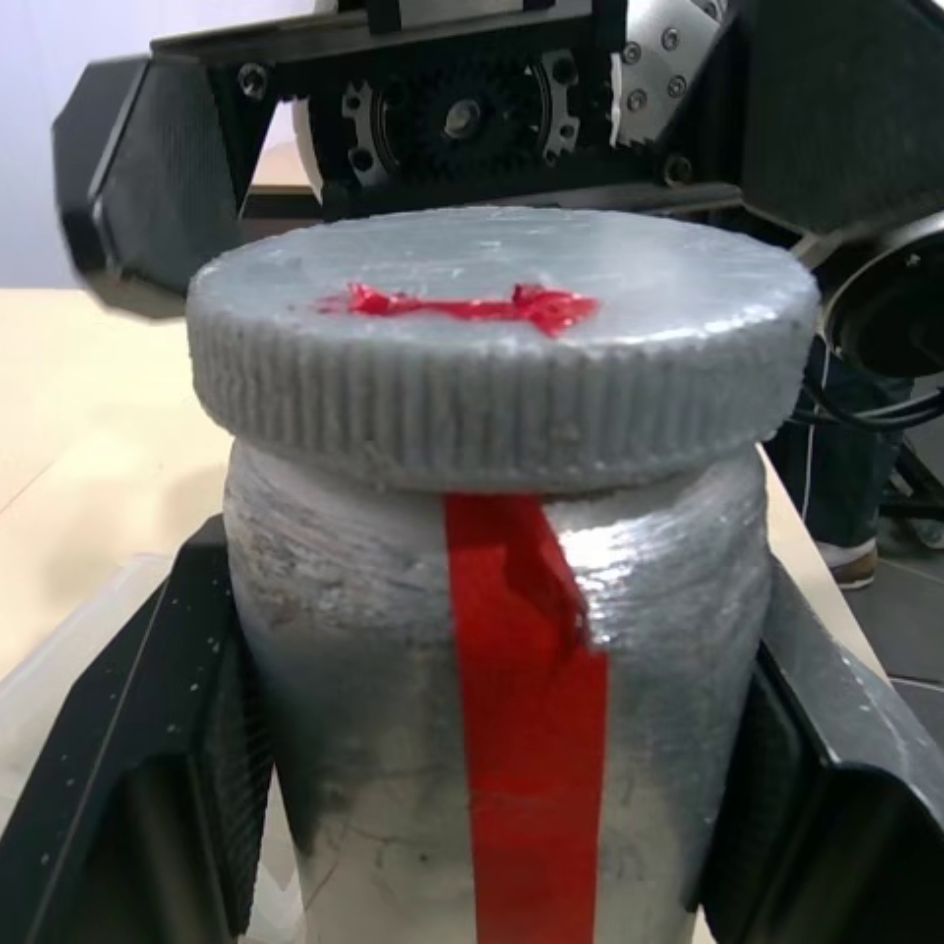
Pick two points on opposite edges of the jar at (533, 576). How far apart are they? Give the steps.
Physical size ≈ 4.4 cm
Endpoints: (233, 576), (767, 576)
Size in pixels = 767 − 233 = 534 px
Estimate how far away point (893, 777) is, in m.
0.056
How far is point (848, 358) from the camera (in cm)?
27.4
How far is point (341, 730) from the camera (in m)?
0.063
